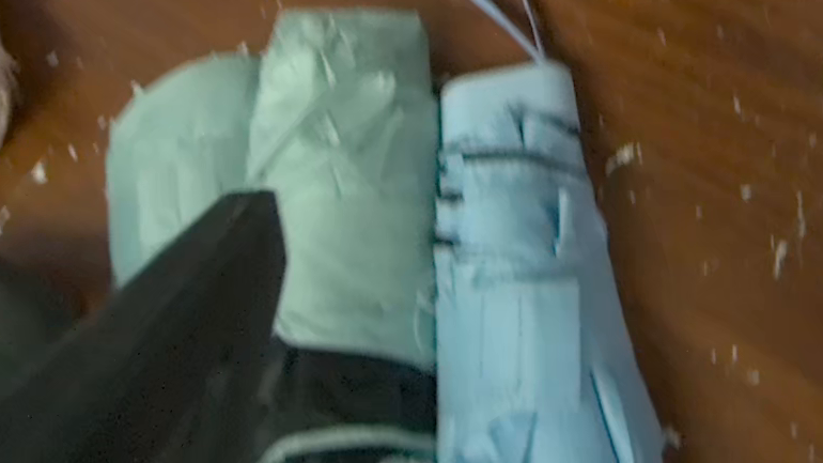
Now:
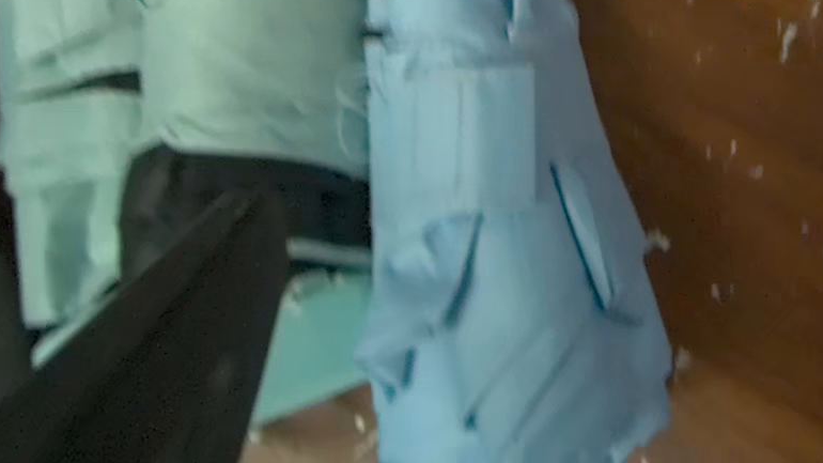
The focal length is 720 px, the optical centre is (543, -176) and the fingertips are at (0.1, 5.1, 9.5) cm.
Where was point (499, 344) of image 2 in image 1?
out of view
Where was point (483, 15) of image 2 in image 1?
[536, 232]
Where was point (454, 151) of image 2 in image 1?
[515, 356]
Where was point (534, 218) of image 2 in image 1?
[578, 418]
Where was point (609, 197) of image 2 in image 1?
[636, 399]
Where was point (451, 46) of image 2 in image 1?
[511, 260]
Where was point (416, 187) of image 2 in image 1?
[483, 386]
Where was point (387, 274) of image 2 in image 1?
[456, 460]
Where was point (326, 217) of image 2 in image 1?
[404, 408]
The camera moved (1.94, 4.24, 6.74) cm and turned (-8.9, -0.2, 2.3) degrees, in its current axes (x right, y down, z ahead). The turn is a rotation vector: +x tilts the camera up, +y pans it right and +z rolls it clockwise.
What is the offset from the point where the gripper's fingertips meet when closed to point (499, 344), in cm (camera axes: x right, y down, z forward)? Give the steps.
Match in image 1: out of view, so can't triangulate
Estimated depth: about 16.3 cm
Right of the camera: about -1.0 cm
Down from the camera: about 11.0 cm
Offset = (right, down, depth) - fingertips = (-1.0, 11.0, 16.3) - (0.1, 5.1, 9.5) = (-1.1, 5.9, 6.8) cm
Between the fingers? no
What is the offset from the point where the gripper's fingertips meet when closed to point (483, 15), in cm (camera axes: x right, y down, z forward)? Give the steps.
Match in image 1: (536, 232)
Lens distortion: small, but non-square pixels can throw off triangulation
Estimated depth: about 20.3 cm
Right of the camera: about -1.7 cm
Down from the camera: about 5.0 cm
Offset = (right, down, depth) - fingertips = (-1.7, 5.0, 20.3) - (0.1, 5.1, 9.5) = (-1.8, -0.1, 10.8) cm
Between the fingers? no
